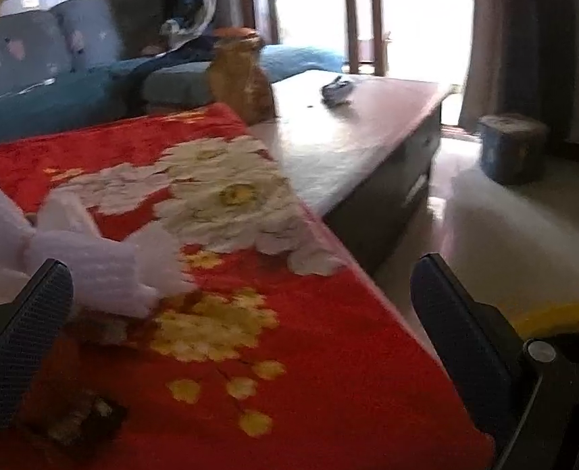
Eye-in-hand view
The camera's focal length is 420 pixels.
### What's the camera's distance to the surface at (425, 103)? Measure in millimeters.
1326

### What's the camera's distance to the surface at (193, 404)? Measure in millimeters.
224

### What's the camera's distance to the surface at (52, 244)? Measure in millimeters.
210

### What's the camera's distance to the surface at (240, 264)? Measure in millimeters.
347

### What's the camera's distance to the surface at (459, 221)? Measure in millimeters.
1455

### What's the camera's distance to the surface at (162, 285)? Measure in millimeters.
262

